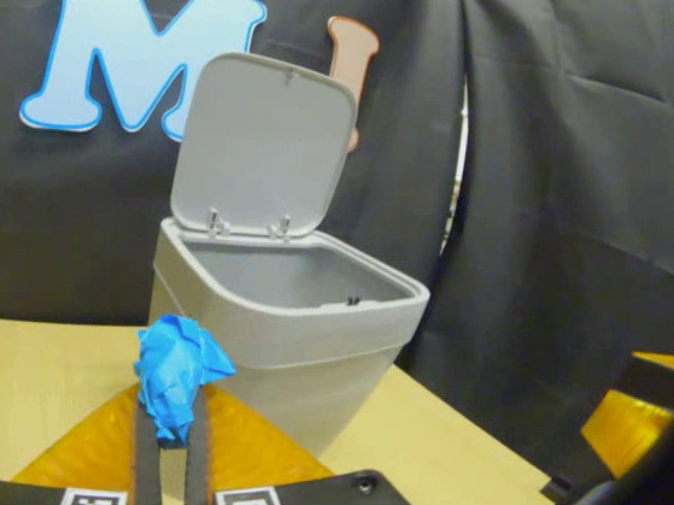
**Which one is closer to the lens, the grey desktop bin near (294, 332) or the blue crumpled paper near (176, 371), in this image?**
blue crumpled paper

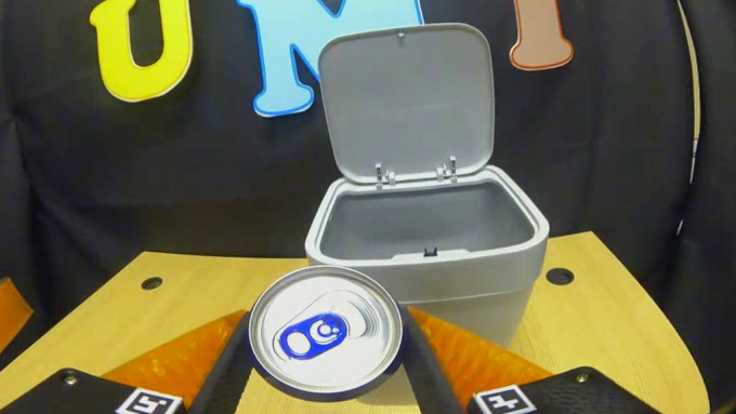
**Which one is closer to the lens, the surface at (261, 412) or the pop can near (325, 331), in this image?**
pop can near (325, 331)

